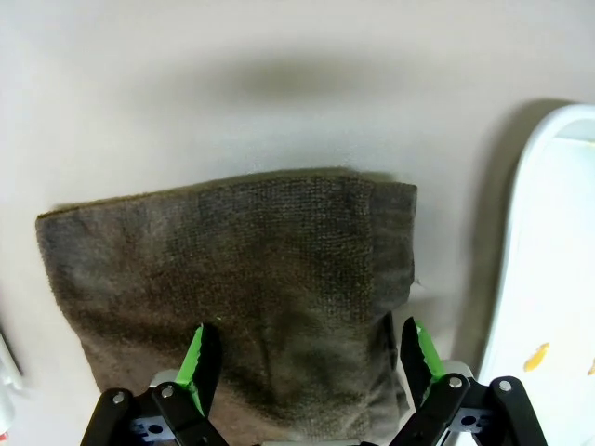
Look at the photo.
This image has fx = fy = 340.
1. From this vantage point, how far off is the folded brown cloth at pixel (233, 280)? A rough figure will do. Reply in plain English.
134 mm from the camera.
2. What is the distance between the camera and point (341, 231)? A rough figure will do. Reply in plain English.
Its depth is about 123 mm.
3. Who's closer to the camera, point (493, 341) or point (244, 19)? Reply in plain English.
Point (244, 19), it seems.
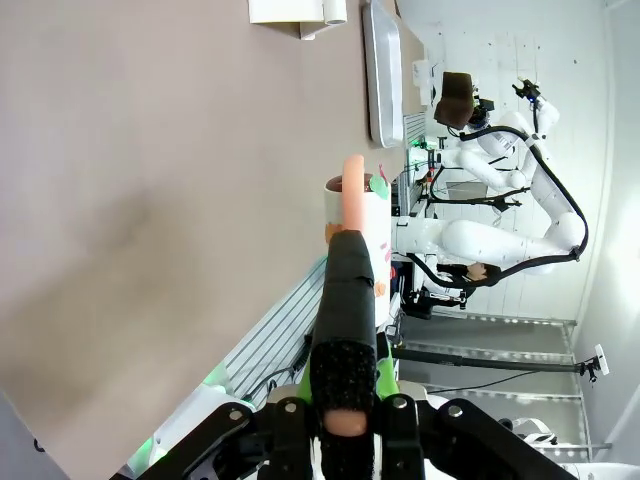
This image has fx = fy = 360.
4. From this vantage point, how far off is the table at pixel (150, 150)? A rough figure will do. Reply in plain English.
252 mm from the camera.
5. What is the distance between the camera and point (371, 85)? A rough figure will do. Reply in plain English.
Its depth is about 739 mm.
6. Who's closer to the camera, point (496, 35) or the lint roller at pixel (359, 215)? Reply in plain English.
The lint roller at pixel (359, 215), it seems.
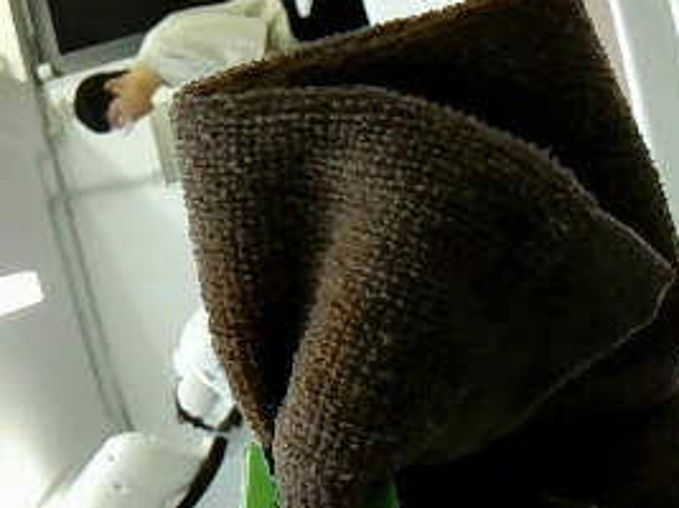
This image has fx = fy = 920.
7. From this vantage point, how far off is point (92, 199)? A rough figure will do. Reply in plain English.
6509 mm from the camera.
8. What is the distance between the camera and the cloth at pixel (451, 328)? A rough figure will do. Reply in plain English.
Its depth is about 119 mm.
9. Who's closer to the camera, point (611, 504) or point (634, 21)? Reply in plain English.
Point (611, 504), it seems.
